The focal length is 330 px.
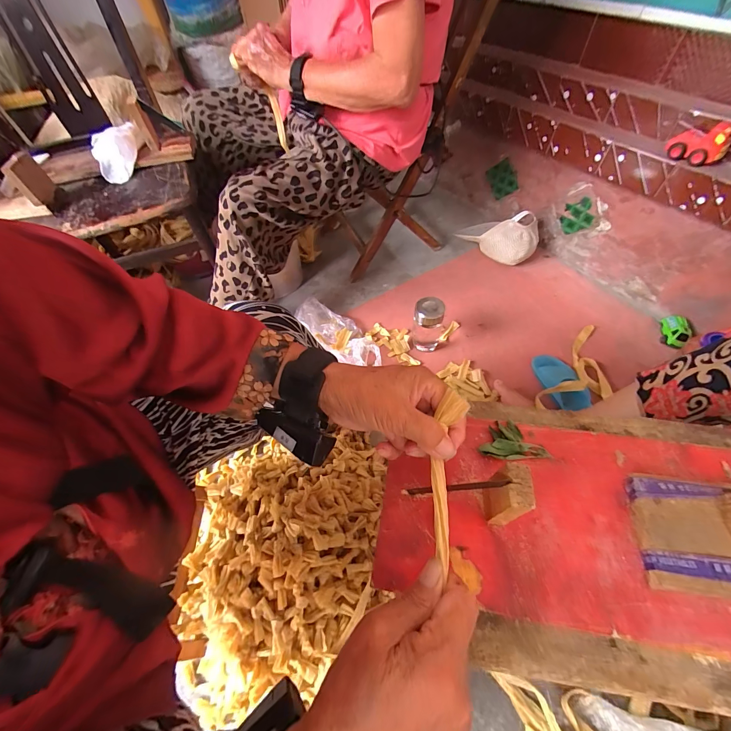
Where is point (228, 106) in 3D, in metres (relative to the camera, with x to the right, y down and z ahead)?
(-0.327, -0.619, 0.784)

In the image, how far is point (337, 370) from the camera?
0.877 ft

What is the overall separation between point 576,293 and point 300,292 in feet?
2.86

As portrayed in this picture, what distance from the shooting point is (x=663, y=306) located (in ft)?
3.10

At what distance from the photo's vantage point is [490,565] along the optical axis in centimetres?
27.8

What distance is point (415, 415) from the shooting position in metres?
0.24

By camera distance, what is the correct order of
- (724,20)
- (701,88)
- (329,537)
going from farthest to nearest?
(701,88)
(724,20)
(329,537)

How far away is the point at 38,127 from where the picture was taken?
126.5 centimetres

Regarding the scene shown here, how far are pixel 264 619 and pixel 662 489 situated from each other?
1.826 feet

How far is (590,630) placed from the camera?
249 mm

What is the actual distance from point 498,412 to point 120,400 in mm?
381

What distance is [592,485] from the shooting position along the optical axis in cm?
30.7

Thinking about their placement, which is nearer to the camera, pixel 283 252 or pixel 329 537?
pixel 329 537

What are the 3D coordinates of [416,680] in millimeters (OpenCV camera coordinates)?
(27, 167, 173)

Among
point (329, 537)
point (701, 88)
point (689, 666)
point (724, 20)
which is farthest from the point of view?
point (701, 88)

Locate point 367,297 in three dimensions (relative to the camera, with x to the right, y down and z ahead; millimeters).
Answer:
(5, -222, 1064)

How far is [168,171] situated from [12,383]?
0.69m

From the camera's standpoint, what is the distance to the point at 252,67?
0.61 metres

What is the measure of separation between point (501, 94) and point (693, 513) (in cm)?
118.5

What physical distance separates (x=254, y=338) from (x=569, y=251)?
1168 mm

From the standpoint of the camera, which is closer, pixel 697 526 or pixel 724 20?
pixel 697 526

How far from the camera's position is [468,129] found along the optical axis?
109.1 cm

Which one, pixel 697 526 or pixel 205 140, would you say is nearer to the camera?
pixel 697 526
